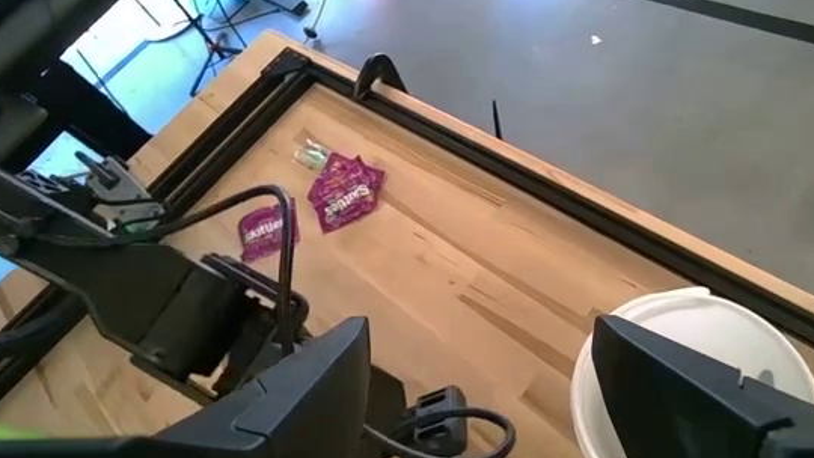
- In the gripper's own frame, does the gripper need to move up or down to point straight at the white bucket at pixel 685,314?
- down
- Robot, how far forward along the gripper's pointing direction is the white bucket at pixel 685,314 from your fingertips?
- 208 mm
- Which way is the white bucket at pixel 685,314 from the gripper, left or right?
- right
